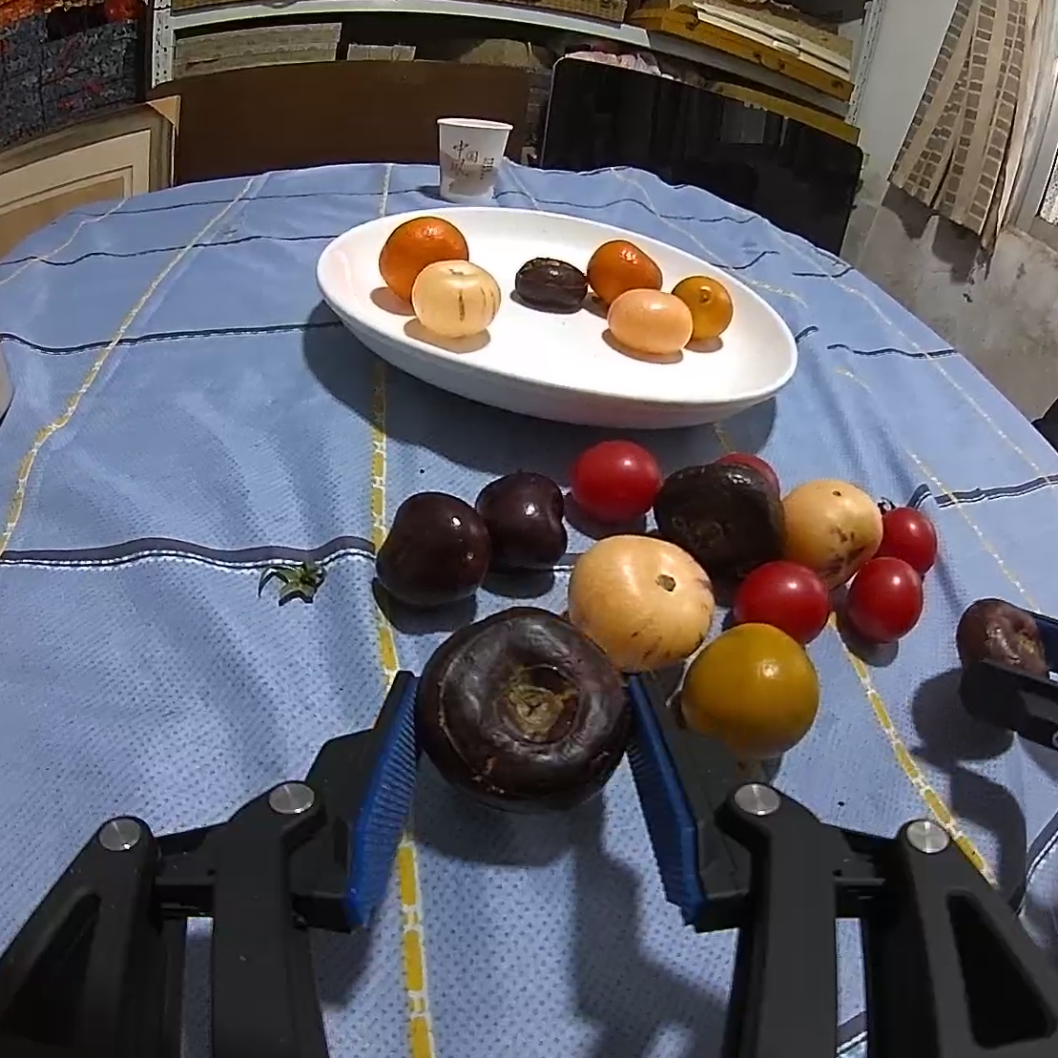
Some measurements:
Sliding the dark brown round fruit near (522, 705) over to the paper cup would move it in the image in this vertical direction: up.
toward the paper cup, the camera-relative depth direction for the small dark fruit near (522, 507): farther
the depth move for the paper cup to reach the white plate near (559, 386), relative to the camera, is closer
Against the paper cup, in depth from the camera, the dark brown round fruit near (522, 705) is closer.
